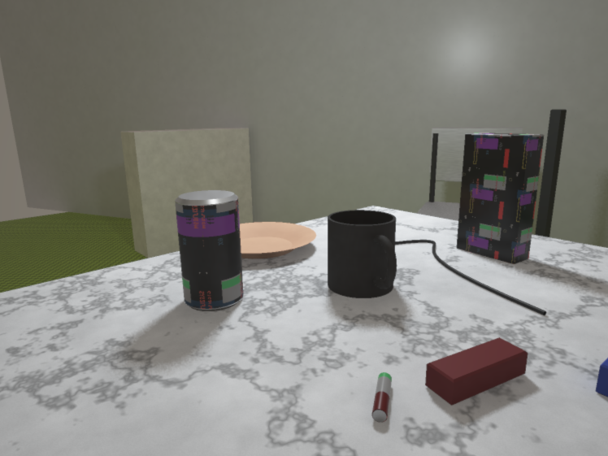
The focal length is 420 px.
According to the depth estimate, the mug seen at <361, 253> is 46.8cm from the camera.
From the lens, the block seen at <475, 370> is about 30.7cm away.
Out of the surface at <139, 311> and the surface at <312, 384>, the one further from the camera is the surface at <139, 311>.
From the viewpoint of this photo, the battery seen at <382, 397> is 29.6cm away.
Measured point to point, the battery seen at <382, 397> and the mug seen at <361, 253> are 19.5cm apart.
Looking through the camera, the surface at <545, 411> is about 29.5cm away.
